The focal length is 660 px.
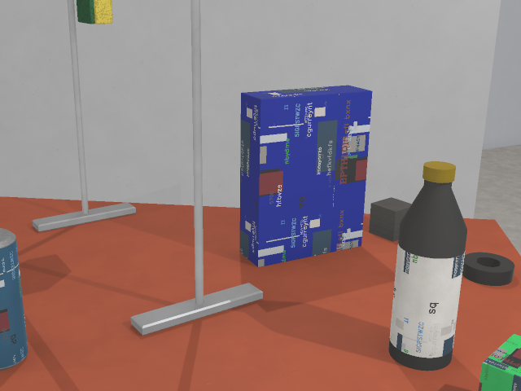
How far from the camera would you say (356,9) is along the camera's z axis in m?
1.182

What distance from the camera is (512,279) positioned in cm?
86.5

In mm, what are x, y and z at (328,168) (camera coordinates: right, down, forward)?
(93, -37, 899)

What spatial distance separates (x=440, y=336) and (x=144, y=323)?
0.312 meters

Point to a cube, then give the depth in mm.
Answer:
[387, 217], 986 mm

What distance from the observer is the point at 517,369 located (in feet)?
1.778

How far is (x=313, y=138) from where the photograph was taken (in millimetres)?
873

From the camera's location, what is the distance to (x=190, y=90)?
1257 mm

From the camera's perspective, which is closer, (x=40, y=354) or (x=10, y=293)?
(x=10, y=293)

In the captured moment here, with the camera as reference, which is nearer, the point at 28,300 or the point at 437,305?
the point at 437,305

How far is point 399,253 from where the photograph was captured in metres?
0.652

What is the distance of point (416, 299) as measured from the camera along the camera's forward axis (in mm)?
642

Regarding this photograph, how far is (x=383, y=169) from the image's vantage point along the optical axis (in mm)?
1270

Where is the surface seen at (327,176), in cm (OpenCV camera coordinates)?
(9.2, -2.6, 90.3)

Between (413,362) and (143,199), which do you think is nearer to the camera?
(413,362)

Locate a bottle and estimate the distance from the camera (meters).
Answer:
(428, 274), 0.630 meters

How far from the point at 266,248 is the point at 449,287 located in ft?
1.008

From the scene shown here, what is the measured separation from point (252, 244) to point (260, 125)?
170 millimetres

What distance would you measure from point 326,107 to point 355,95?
4.8 centimetres
